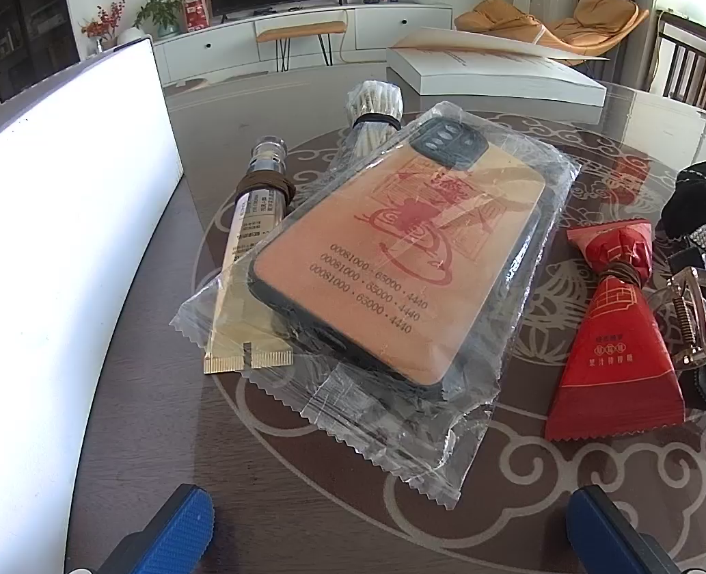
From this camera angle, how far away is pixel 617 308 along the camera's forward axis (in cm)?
11.8

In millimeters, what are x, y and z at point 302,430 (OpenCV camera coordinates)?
(-16, 42, 120)

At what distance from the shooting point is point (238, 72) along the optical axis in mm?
2385

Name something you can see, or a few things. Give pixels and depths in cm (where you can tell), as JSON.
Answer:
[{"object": "phone case", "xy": [398, 257], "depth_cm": 14.2}, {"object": "long sachet", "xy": [238, 286]}, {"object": "red packet", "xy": [609, 346], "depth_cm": 11.0}, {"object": "white box", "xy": [22, 278]}]

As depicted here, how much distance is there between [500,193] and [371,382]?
11.0 centimetres

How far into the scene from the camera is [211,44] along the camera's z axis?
7.349ft

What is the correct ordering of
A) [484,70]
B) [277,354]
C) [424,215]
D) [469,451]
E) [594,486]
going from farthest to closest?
[484,70], [424,215], [277,354], [469,451], [594,486]

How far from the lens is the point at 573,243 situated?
0.583 ft

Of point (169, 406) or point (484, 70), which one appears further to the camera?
point (484, 70)

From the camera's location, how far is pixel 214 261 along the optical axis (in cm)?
18.3

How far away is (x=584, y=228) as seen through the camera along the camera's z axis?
0.579 ft

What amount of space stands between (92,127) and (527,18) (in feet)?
6.388

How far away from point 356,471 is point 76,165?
0.519 feet

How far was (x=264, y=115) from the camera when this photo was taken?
325 mm

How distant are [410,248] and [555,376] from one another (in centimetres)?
6.7

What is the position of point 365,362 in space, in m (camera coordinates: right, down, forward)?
(0.004, 0.022, 0.122)

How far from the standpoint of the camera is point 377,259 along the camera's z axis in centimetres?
13.9

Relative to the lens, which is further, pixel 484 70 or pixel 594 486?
pixel 484 70
